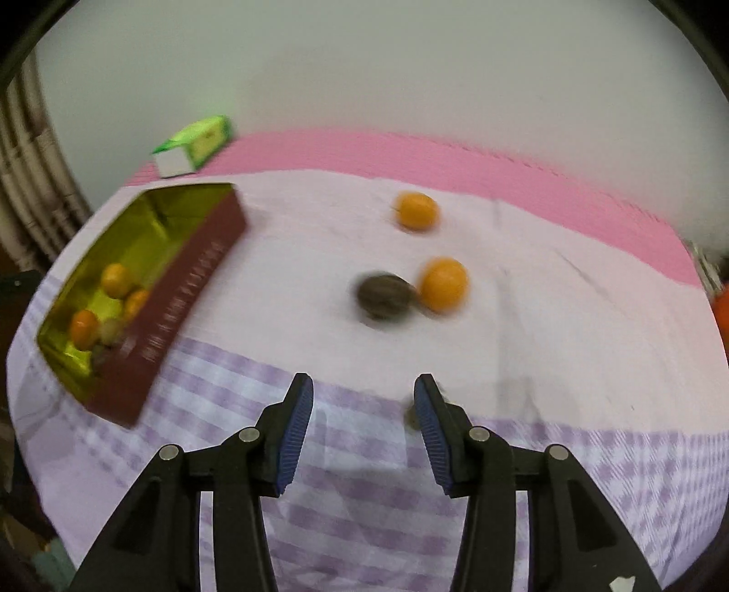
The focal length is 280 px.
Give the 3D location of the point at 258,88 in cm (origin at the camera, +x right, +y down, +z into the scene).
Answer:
(-17.8, -37.9, 34.5)

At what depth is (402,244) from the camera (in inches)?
9.48

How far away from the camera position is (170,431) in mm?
147

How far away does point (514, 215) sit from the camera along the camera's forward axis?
26.8 cm

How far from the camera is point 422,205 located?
0.233 m

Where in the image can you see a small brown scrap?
(411, 417)

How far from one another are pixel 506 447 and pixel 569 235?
0.302m

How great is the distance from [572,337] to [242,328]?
0.260 meters

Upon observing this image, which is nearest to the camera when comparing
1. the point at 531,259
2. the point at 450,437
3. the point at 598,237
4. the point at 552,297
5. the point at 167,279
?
the point at 450,437

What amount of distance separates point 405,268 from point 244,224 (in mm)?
163

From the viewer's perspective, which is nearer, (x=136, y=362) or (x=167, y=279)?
(x=136, y=362)

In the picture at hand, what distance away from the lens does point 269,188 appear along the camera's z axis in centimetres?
30.5

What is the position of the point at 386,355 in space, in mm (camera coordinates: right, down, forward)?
(16, 30, 181)

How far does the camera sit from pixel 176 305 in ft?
0.606

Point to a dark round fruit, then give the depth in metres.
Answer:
(385, 296), 0.174 metres

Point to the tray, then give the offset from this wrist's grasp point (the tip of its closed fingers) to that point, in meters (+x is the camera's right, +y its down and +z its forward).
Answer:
(182, 296), offset (-0.144, -0.047, 0.062)

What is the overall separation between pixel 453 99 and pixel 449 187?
0.165 m

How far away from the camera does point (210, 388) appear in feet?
0.548

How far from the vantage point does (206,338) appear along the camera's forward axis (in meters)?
0.189
